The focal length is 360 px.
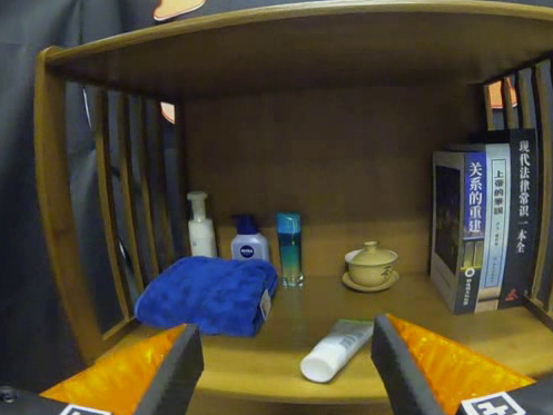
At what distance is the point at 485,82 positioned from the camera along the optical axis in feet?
1.648

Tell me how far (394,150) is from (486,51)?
27.9 centimetres

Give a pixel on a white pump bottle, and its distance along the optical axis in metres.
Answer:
[199, 224], 0.621 metres

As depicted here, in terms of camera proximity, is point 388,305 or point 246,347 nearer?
point 246,347

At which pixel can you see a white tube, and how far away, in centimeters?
(337, 351), 34.0 centimeters

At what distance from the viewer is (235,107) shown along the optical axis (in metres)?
0.626

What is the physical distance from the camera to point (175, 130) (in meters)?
0.625

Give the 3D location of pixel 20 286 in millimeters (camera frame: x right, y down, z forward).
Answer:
(-677, 255, 773)

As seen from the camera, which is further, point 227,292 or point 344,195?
point 344,195

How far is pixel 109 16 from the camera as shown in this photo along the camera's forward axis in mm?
1043

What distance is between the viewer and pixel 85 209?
1001mm

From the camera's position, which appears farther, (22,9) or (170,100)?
(22,9)

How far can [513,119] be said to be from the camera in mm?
432

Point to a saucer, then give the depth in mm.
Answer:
[371,286], 547 mm

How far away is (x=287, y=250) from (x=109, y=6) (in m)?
1.200

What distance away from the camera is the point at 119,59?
0.326m

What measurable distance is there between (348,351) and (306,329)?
11.0cm

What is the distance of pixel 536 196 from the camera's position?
1.243 feet

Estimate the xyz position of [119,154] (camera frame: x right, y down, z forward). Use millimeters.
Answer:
(-210, -79, 450)

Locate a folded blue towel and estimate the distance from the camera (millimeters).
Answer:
[209, 295], 462 millimeters

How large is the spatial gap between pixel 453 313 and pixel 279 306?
0.832ft

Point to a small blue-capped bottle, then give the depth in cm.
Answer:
(248,241), 60.3 cm
